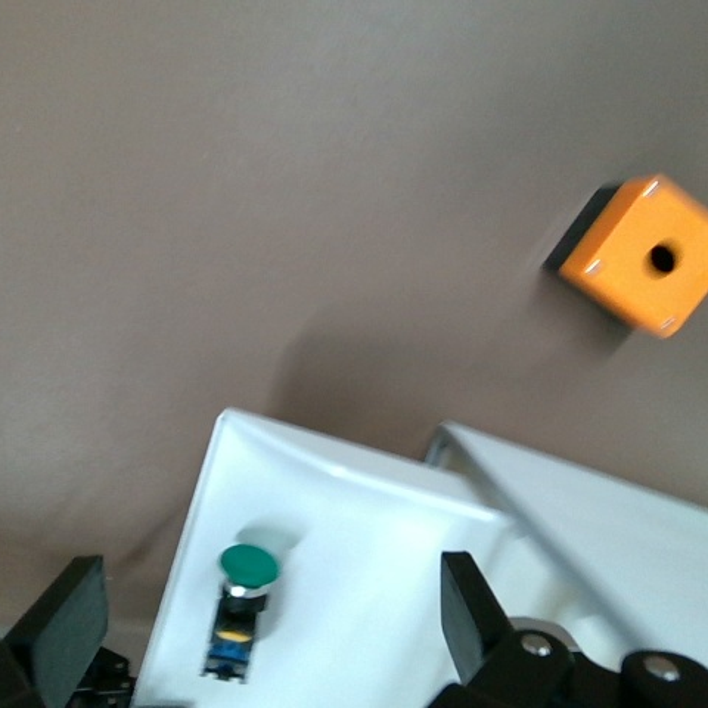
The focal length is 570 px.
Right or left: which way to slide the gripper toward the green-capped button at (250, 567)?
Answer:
Left, as far as I can tell.
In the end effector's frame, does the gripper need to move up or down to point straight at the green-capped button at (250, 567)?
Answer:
Shift down.
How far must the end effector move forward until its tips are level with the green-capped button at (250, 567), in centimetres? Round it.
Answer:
The green-capped button at (250, 567) is 17 cm ahead.
